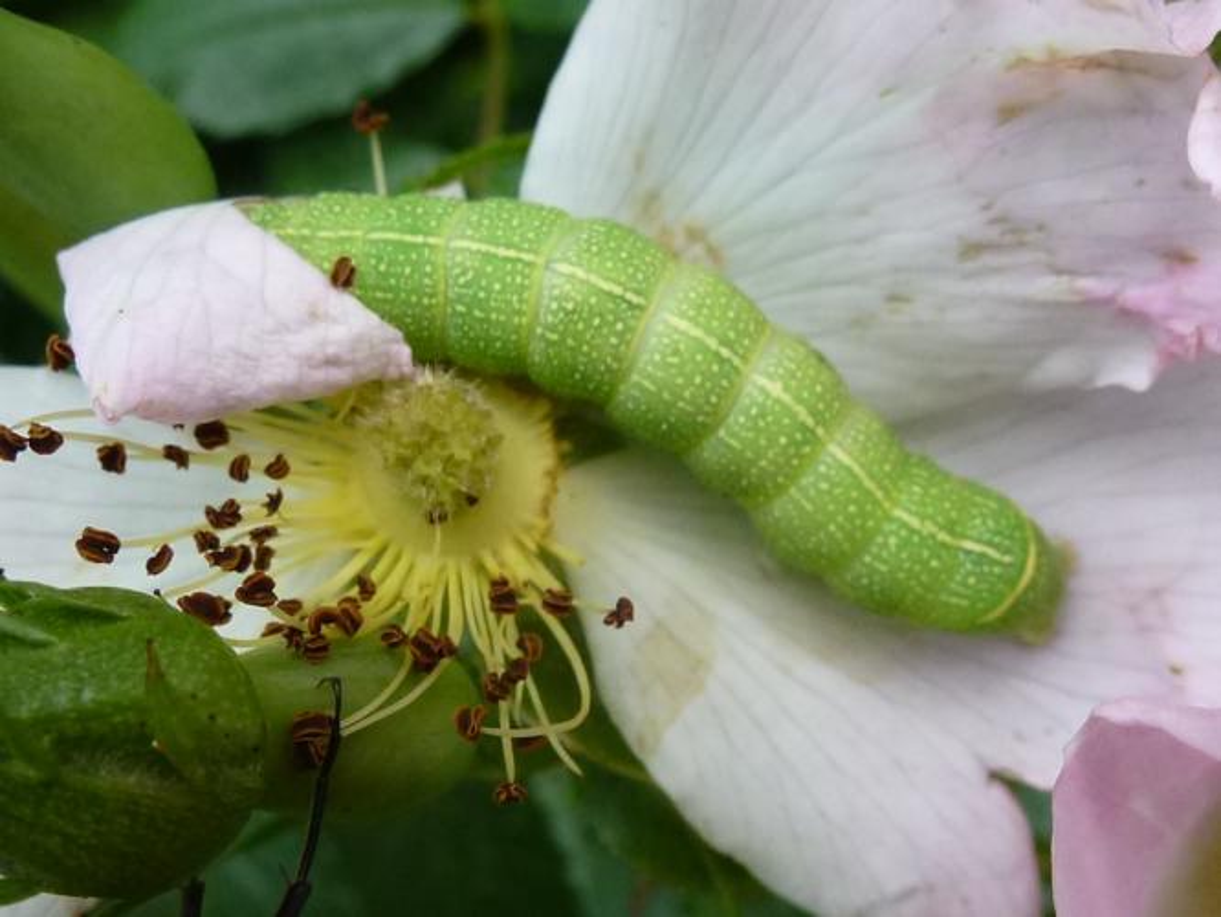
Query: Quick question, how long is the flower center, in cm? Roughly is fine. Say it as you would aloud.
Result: Two centimetres.
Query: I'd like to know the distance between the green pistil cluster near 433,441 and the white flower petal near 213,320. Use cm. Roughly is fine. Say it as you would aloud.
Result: One centimetre.
